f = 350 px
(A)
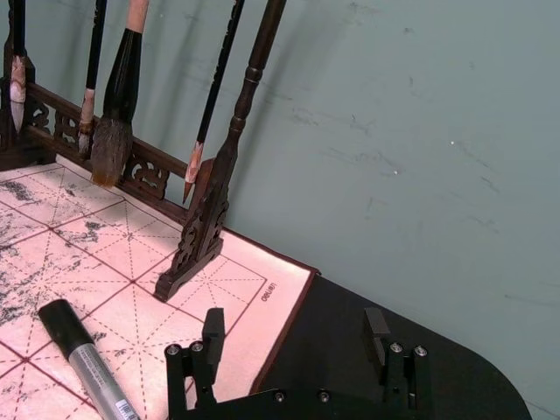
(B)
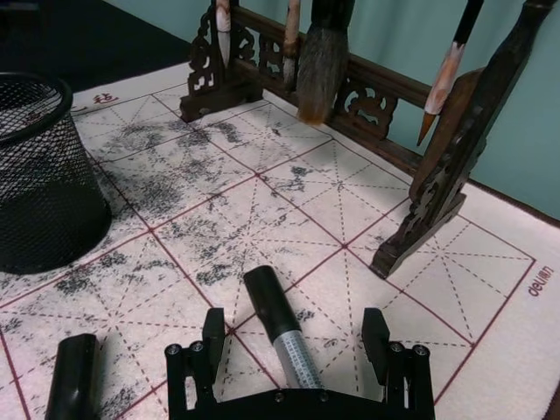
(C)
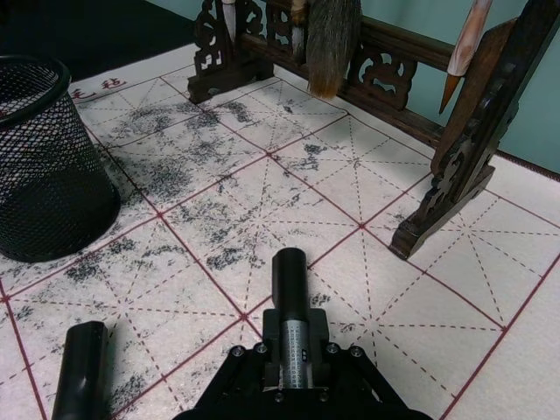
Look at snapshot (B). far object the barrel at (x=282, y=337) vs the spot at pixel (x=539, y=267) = spot at pixel (x=539, y=267)
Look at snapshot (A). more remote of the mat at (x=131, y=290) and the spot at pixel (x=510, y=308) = spot at pixel (x=510, y=308)
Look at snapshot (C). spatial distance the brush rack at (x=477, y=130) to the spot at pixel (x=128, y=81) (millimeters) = 358
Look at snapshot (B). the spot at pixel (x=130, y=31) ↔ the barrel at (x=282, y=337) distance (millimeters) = 547
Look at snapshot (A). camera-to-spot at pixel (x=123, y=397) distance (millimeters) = 215
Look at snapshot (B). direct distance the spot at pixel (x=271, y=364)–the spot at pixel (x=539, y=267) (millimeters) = 202
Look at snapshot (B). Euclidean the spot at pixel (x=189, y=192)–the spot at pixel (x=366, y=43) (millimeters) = 228
